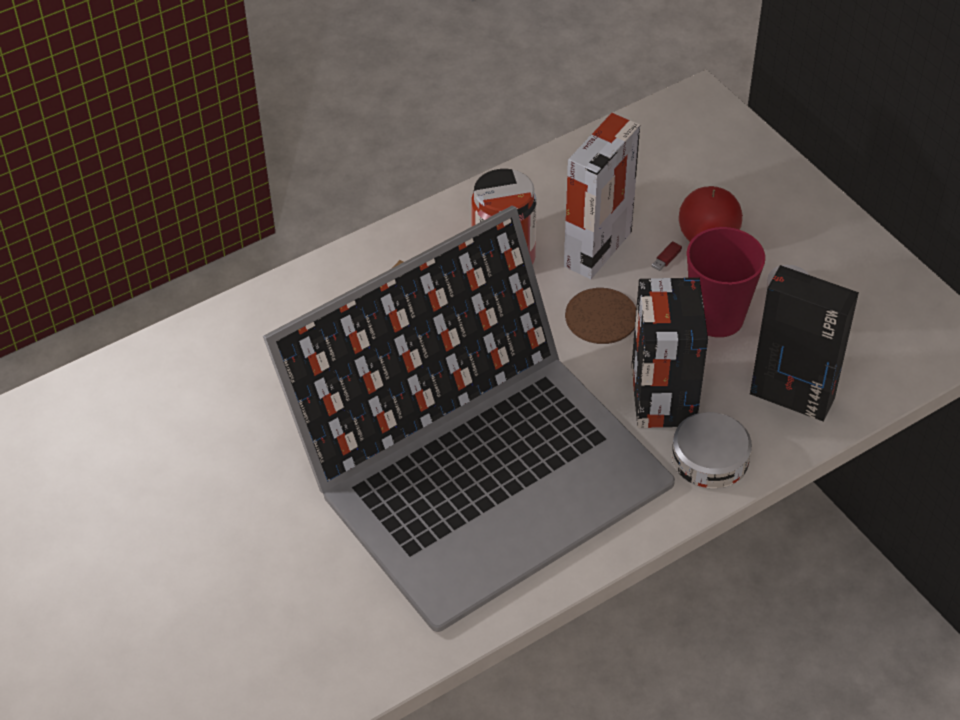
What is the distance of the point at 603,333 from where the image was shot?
2095 millimetres

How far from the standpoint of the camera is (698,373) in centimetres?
193.8

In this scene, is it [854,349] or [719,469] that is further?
[854,349]

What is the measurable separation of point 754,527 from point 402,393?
0.995 m

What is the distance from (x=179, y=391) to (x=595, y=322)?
48.7 cm

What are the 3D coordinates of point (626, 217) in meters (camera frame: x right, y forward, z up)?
(0.176, 2.166, 0.171)

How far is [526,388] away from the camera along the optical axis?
2.032 m

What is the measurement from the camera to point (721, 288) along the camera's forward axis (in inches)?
79.26

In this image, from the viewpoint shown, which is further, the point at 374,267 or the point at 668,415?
the point at 374,267

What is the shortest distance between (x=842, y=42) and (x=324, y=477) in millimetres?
887

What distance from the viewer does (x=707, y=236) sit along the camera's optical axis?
6.768 feet

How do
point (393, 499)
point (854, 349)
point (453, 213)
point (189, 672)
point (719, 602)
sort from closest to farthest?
1. point (189, 672)
2. point (393, 499)
3. point (854, 349)
4. point (453, 213)
5. point (719, 602)

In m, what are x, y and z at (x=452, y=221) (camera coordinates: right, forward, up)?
(-0.034, 2.221, 0.171)

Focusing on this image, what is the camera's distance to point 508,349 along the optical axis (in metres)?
2.019

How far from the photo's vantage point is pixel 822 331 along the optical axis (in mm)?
1910

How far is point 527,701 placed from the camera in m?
2.593

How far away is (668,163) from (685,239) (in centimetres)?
13.4
